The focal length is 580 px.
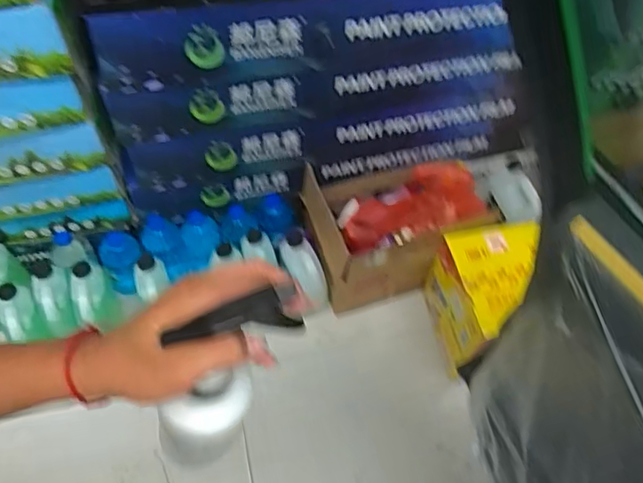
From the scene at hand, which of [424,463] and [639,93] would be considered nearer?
[424,463]

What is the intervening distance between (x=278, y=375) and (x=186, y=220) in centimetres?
47.1

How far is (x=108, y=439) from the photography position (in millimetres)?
1373

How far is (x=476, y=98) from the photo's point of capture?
142.7 cm

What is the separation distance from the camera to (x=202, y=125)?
1.30 m

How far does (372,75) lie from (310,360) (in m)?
0.71

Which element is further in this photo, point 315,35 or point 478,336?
point 478,336

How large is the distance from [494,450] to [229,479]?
0.72 metres

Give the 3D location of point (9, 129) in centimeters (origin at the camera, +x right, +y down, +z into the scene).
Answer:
(-62.8, -22.6, 116.1)

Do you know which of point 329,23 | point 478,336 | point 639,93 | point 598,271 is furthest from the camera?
point 639,93

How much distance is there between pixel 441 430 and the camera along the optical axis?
1392 mm

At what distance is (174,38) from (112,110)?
21.7cm

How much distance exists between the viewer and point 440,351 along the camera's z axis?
4.865ft

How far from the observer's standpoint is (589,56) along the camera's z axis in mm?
1447

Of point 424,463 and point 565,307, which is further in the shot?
point 424,463

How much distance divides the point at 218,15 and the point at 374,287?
75.3 centimetres

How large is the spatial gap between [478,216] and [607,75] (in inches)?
19.86

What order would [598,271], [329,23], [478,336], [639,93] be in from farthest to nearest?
[639,93] > [478,336] > [329,23] > [598,271]

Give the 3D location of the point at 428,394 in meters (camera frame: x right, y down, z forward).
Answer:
(0.267, 0.382, 1.439)

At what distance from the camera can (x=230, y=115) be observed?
1.28 meters

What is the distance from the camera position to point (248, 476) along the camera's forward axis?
4.417 feet

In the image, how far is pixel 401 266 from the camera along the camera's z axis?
1439mm

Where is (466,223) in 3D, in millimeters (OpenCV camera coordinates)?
(360, -45, 1431)
